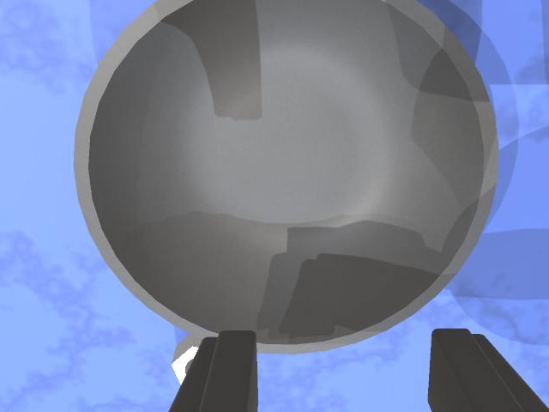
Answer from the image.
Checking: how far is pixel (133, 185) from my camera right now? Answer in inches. Around 4.8 inches
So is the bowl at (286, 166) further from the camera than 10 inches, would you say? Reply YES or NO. NO
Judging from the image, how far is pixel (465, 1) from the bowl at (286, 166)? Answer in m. Around 0.056 metres
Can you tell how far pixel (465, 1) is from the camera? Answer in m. Around 0.119 metres
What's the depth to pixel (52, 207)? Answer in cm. Around 14.2 centimetres
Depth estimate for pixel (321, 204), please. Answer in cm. Around 13.6 centimetres
